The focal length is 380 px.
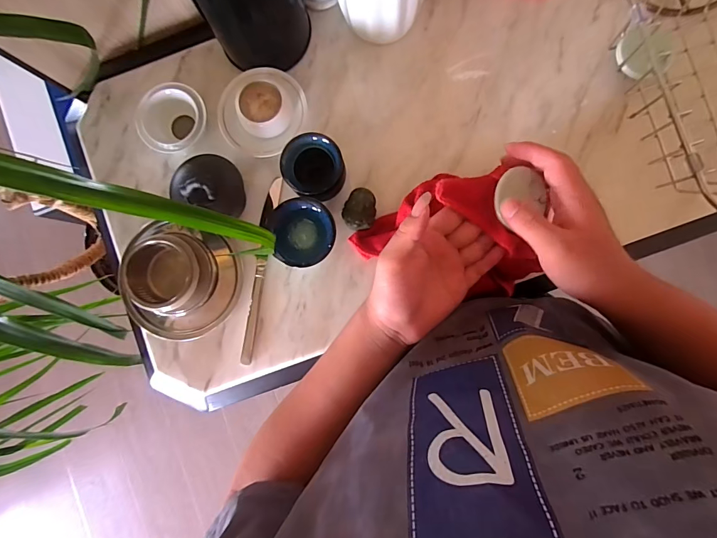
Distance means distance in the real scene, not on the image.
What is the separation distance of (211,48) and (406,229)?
1.093 ft

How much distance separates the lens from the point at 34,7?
359mm

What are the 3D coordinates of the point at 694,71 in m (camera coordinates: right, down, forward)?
(0.350, -0.205, 0.381)

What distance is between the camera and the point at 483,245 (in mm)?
324

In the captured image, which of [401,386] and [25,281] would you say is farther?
[25,281]

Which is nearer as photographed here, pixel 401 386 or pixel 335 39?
pixel 401 386

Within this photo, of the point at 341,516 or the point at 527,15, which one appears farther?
the point at 527,15

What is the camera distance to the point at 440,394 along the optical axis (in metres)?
0.252

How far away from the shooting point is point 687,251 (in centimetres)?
142.3

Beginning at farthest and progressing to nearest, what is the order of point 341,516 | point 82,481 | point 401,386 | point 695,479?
point 82,481 > point 401,386 > point 341,516 > point 695,479

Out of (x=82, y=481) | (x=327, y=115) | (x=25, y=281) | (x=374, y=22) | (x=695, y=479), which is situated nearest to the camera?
(x=695, y=479)

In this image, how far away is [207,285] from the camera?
41.7cm

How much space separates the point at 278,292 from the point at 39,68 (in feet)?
1.228

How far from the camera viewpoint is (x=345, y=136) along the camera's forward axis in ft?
1.355

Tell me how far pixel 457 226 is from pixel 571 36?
0.285 metres

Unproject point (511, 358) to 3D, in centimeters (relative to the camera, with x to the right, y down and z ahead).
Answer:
(10.8, 6.3, 26.4)

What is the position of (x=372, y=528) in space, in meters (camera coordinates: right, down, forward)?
(0.007, 0.129, 0.187)

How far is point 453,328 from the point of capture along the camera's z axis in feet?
1.071

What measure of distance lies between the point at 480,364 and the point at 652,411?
0.356 ft

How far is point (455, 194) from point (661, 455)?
208mm

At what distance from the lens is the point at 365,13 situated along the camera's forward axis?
0.363m

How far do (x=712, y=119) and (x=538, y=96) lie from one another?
0.175m

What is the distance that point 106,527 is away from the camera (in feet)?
4.395
